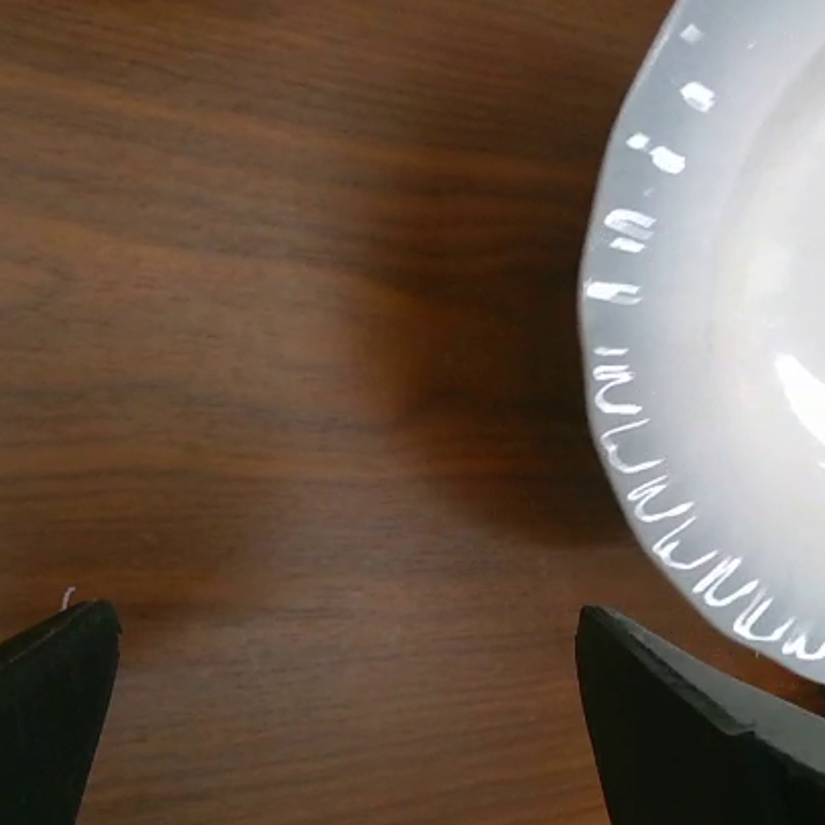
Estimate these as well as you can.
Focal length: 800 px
If the end effector travels 2 in straight along where it's pointed, does it stop short of the larger white scalloped ceramic plate located at [803, 289]?
Answer: Yes.
side-to-side offset of the larger white scalloped ceramic plate located at [803, 289] from fingertips
Answer: 4.3 in right.
